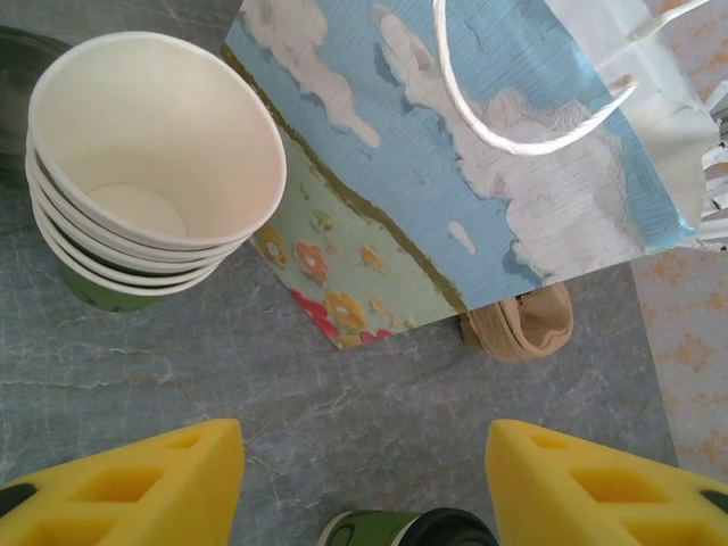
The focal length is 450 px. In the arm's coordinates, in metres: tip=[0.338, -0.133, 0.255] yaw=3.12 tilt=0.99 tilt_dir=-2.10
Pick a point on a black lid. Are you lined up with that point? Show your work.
Black lid: at (444, 526)
Spot straight below the gripper: (141, 443)
Gap right in the image ≈ 0.144 m
Gap up in the image ≈ -0.045 m
Image right, in the arm's axes = (cos(yaw), sin(yaw)) = (cos(3.12), sin(3.12)) = (-1.000, 0.022)
Image up, in the arm's axes = (-sin(yaw), cos(yaw)) = (-0.022, -1.000)
Move = gap right * image right + gap up * image up = 0.144 * (-1.000, 0.022) + (-0.045) * (-0.022, -1.000) = (-0.143, 0.048) m
New position = tip + move = (0.338, -0.133) + (-0.143, 0.048) = (0.195, -0.085) m
Distance to move = sqrt((-0.143)^2 + 0.048^2) = 0.151 m
Lined up (within 0.02 m)? 0.151 >= 0.02, so no
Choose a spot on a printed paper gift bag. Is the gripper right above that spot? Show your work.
Printed paper gift bag: at (413, 221)
Spot straight below the gripper: (141, 443)
Gap right in the image ≈ 0.093 m
Gap up in the image ≈ 0.114 m
Image right, in the arm's axes = (cos(yaw), sin(yaw)) = (cos(3.12), sin(3.12)) = (-1.000, 0.022)
Image up, in the arm's axes = (-sin(yaw), cos(yaw)) = (-0.022, -1.000)
Move = gap right * image right + gap up * image up = 0.093 * (-1.000, 0.022) + 0.114 * (-0.022, -1.000) = (-0.096, -0.112) m
New position = tip + move = (0.338, -0.133) + (-0.096, -0.112) = (0.242, -0.245) m
Distance to move = sqrt((-0.096)^2 + (-0.112)^2) = 0.148 m
Lined up (within 0.02 m)? 0.148 >= 0.02, so no
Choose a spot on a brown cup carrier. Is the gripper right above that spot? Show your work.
Brown cup carrier: at (539, 329)
Spot straight below the gripper: (141, 443)
Gap right in the image ≈ 0.326 m
Gap up in the image ≈ 0.102 m
Image right, in the arm's axes = (cos(yaw), sin(yaw)) = (cos(3.12), sin(3.12)) = (-1.000, 0.022)
Image up, in the arm's axes = (-sin(yaw), cos(yaw)) = (-0.022, -1.000)
Move = gap right * image right + gap up * image up = 0.326 * (-1.000, 0.022) + 0.102 * (-0.022, -1.000) = (-0.328, -0.095) m
New position = tip + move = (0.338, -0.133) + (-0.328, -0.095) = (0.010, -0.228) m
Distance to move = sqrt((-0.328)^2 + (-0.095)^2) = 0.341 m
Lined up (within 0.02 m)? 0.341 >= 0.02, so no
